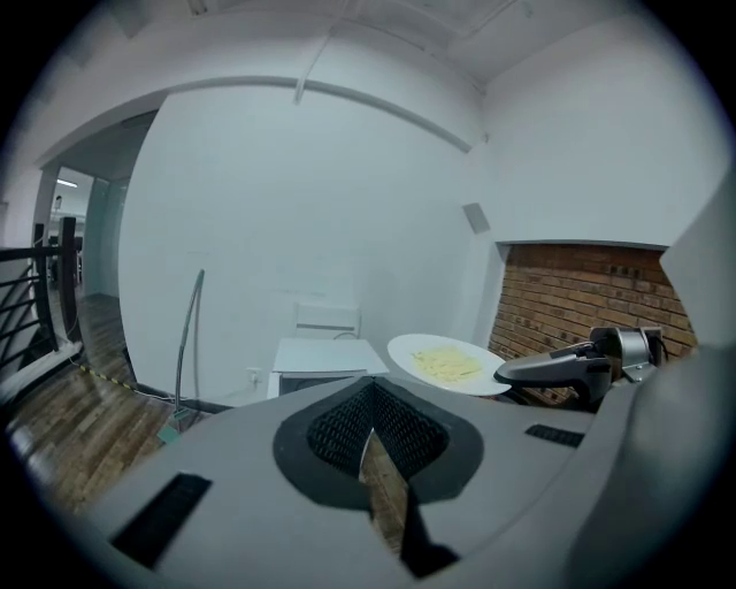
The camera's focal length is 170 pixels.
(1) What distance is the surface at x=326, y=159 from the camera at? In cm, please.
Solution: Looks like 75.5 cm.
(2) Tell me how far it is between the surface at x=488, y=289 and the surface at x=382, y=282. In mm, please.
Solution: Around 760 mm.
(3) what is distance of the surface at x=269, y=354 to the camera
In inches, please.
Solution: It's about 33.2 in away.
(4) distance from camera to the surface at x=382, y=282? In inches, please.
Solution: I'd say 38.3 in.
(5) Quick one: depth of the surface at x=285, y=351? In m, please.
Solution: It's about 0.653 m away.
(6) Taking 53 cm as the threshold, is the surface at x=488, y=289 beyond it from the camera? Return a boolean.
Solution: true
